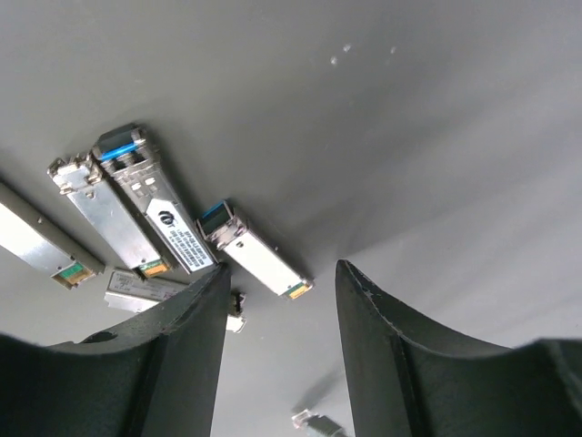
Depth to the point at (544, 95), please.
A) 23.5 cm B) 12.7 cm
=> B
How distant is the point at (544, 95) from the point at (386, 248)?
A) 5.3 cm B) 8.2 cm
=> B
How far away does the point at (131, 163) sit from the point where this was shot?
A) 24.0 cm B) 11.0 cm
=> B
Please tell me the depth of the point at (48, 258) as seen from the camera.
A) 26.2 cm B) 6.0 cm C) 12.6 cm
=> C
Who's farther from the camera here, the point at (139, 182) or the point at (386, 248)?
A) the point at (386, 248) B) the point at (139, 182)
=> A
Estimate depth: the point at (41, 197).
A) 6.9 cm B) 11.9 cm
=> B
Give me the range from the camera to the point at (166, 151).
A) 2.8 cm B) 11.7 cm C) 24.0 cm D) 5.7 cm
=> B
